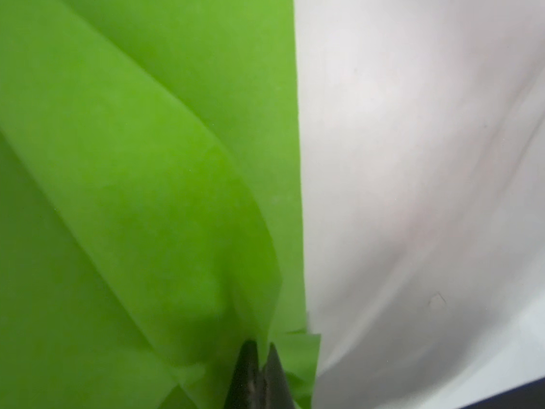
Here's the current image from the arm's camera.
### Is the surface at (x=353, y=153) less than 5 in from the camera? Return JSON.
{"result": true}

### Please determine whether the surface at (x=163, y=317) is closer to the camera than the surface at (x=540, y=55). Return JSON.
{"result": true}

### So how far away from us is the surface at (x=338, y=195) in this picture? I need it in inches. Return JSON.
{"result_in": 4.0}

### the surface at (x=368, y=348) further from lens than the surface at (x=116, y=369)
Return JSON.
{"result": true}

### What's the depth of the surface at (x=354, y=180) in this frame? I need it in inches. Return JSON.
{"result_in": 4.1}

